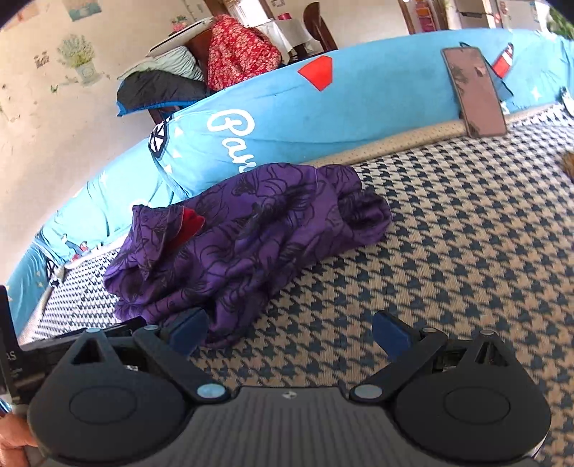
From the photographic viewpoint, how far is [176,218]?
0.28 m

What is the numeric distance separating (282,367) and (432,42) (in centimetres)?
51.5

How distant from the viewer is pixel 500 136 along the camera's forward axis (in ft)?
0.96

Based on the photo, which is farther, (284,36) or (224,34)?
(284,36)

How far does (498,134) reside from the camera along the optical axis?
0.29 metres

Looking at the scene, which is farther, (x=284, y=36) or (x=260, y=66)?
(x=284, y=36)

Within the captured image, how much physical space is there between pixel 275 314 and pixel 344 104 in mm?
331

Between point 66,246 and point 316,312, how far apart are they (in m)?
0.87

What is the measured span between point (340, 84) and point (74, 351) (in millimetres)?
446

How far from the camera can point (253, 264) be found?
23.3 cm

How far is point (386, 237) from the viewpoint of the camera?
0.912 ft

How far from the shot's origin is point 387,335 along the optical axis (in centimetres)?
11.3

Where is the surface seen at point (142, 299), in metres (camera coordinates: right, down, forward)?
(-0.166, 0.057, 0.268)

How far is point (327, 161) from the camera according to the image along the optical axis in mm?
407

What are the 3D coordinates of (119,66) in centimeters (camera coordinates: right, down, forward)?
(-118.2, -127.7, 125.6)

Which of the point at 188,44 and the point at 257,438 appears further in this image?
the point at 188,44

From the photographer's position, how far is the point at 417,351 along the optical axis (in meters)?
0.07

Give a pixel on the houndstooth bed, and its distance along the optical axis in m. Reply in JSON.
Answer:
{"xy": [448, 234], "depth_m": 0.244}
